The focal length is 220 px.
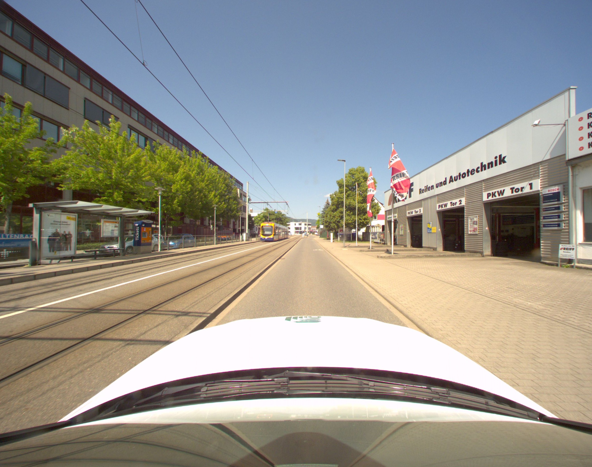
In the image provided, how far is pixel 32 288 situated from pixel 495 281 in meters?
12.2

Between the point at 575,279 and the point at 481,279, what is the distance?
7.33 feet

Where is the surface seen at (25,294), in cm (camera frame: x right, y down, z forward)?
(-610, 137, 493)

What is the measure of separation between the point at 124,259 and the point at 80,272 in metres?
2.48

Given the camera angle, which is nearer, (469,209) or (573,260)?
(573,260)

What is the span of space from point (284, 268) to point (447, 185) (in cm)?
1343

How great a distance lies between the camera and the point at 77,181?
17175 millimetres

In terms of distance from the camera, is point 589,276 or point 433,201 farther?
point 433,201

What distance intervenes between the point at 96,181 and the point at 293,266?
1586cm

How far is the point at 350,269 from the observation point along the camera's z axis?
888 centimetres

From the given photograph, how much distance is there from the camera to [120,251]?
40.1 ft

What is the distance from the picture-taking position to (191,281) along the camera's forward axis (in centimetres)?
639

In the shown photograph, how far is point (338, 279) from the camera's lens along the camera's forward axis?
7189 mm

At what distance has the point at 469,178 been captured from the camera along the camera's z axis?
1352cm

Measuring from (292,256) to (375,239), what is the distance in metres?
21.6

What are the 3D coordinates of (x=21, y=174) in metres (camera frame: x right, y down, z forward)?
(-14.38, -2.96, 11.44)

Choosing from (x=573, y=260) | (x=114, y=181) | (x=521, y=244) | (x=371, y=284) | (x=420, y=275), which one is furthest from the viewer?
(x=521, y=244)

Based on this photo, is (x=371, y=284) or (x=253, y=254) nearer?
(x=371, y=284)

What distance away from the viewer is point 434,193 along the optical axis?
56.3 ft

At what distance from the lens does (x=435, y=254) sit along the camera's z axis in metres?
12.7

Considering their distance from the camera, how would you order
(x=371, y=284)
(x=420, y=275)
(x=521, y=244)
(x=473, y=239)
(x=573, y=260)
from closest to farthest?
(x=371, y=284), (x=420, y=275), (x=573, y=260), (x=473, y=239), (x=521, y=244)

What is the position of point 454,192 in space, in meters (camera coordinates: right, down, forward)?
(10.42, -2.62, 14.95)

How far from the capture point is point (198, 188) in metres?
26.2
